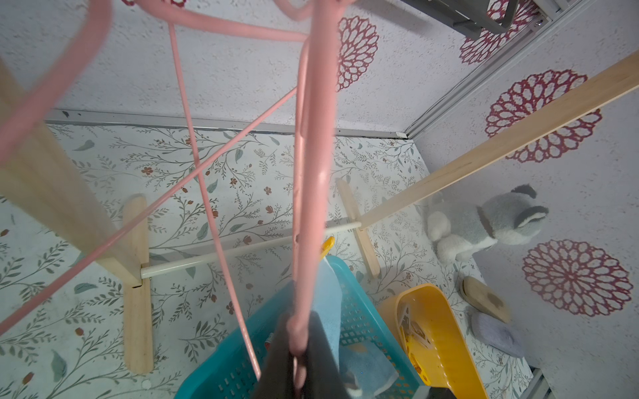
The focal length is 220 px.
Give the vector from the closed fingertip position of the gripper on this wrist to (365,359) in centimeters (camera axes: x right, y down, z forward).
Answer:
(8.6, 16.1, 21.4)

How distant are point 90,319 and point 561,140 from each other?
95.9 cm

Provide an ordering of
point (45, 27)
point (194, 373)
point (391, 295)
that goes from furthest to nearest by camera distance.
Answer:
point (391, 295) → point (45, 27) → point (194, 373)

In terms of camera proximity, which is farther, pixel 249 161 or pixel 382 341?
pixel 249 161

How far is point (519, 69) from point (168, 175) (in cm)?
86.5

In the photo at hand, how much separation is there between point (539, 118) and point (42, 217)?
0.434 m

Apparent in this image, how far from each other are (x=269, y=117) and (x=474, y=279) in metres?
0.660

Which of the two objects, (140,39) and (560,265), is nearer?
(140,39)

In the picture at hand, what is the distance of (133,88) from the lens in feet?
1.229

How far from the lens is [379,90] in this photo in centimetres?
59.2

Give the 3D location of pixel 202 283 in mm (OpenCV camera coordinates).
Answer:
(-154, 122, 339)

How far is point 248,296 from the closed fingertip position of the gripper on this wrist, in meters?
0.295

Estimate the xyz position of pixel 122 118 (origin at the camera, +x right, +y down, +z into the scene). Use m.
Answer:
(-0.321, -0.132, 0.395)

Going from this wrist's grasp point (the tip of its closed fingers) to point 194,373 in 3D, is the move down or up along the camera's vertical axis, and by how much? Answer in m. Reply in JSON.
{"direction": "down", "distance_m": 0.122}

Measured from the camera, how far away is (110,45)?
1.028 feet

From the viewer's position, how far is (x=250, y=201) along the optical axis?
0.426 meters

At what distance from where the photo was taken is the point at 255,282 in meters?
0.371

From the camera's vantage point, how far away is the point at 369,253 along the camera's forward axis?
19.06 inches

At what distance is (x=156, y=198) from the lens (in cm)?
35.9

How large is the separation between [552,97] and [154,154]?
35.01 inches

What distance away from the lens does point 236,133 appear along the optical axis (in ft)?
1.564

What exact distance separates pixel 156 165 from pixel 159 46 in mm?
172

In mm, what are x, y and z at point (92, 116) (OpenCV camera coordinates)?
(-356, -128, 375)

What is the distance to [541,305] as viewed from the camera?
59.2 centimetres

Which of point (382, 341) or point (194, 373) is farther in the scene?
point (382, 341)

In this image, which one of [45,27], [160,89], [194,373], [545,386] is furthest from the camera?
[545,386]

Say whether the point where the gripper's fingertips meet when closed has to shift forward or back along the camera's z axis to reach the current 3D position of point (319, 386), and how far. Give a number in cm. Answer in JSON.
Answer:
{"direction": "back", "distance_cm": 3.8}
